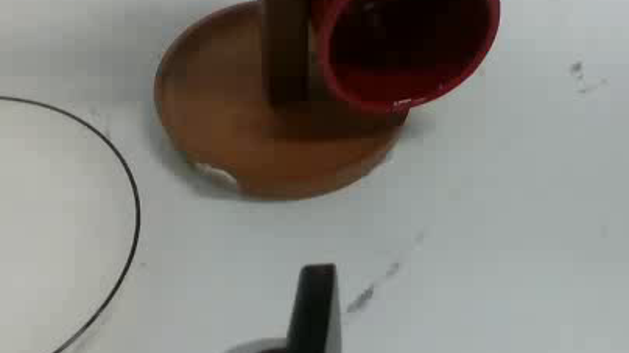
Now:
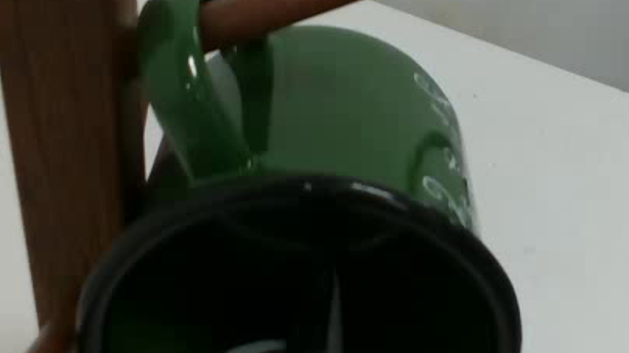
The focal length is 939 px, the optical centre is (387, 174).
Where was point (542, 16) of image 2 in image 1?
out of view
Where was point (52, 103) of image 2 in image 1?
out of view
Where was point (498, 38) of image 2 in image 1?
out of view
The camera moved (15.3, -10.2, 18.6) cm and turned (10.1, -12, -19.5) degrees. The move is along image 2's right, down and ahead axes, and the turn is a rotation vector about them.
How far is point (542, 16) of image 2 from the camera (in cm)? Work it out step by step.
Same point in image 1: out of view, so can't triangulate
Depth by eye ≈ 109.3 cm
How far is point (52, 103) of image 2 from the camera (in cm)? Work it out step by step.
Same point in image 1: out of view, so can't triangulate
Depth by eye ≈ 19.2 cm
